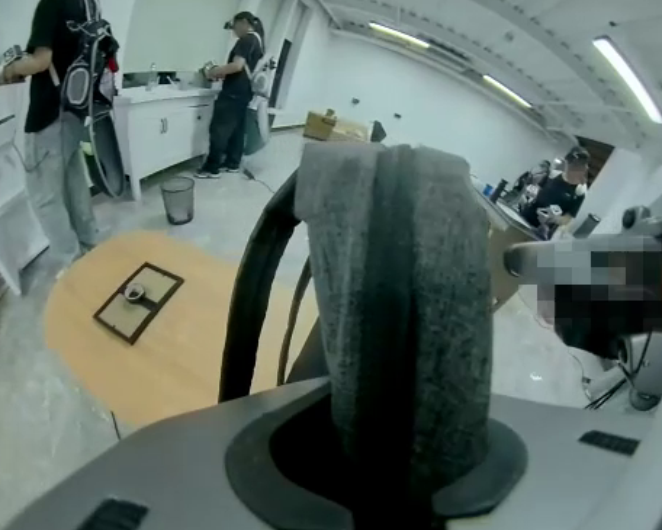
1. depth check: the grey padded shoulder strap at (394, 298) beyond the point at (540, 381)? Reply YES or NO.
NO
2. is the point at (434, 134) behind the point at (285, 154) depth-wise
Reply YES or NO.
YES
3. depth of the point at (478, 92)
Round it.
It's about 3.5 meters away.
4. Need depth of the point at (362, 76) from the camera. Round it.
Around 4.1 meters.
